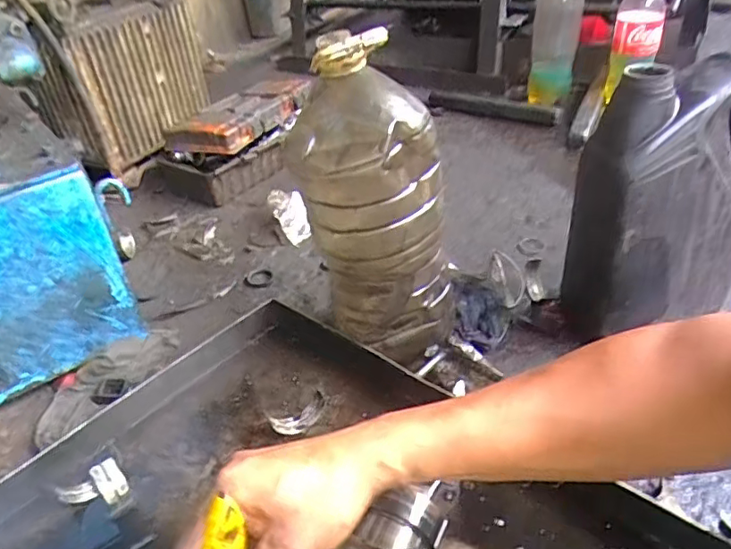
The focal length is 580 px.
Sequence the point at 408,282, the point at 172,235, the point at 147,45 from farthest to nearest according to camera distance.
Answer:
the point at 147,45, the point at 172,235, the point at 408,282

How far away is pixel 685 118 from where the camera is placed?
602mm

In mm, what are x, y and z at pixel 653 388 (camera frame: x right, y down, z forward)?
(152, 60, 305)

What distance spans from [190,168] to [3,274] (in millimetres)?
546

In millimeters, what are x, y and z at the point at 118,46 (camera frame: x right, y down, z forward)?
(-508, -469, 1189)

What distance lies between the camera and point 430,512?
1.556ft

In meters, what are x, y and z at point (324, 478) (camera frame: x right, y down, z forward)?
(-0.023, 0.116, 0.328)

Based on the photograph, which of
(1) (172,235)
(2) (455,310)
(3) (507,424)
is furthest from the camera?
(1) (172,235)

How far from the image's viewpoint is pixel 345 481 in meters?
0.327

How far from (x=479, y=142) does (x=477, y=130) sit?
0.046 metres

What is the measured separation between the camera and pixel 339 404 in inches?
27.89

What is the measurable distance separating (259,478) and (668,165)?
522mm

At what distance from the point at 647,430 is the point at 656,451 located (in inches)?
0.52

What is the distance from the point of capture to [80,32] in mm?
1114

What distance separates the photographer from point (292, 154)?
0.601 metres

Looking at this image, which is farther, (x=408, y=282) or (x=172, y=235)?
(x=172, y=235)

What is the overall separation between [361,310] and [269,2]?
6.054 ft

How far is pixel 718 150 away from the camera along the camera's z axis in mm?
620

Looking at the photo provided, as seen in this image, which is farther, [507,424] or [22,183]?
[22,183]

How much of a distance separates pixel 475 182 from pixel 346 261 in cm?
56.5

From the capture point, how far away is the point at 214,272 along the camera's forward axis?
100.1cm

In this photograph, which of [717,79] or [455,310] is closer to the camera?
[717,79]

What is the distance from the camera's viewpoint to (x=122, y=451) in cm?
67.1
